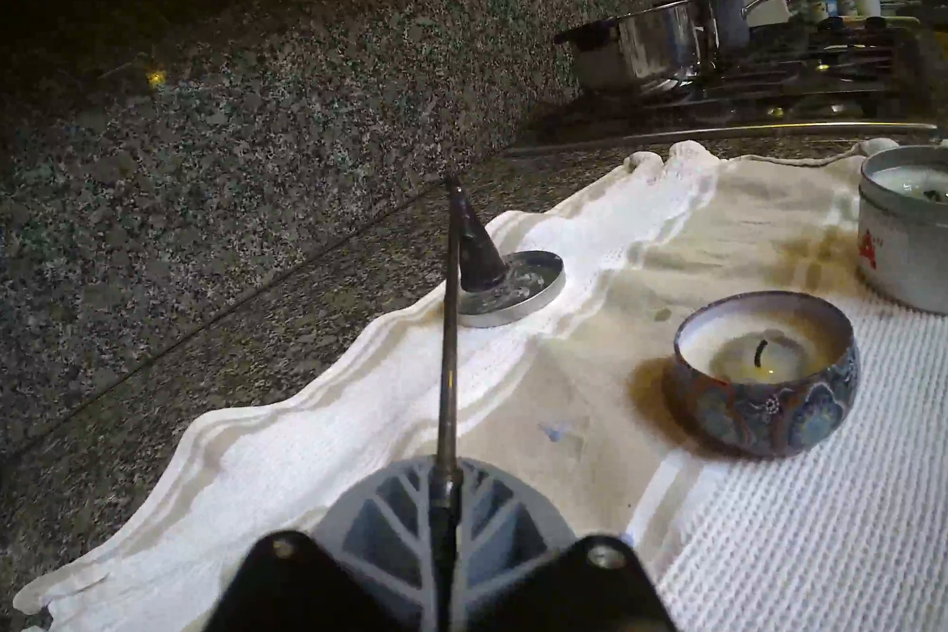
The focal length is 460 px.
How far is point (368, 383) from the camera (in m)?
0.272
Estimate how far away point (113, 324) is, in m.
0.428
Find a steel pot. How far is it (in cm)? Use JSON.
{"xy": [650, 51], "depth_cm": 53.5}
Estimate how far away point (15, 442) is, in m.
0.380
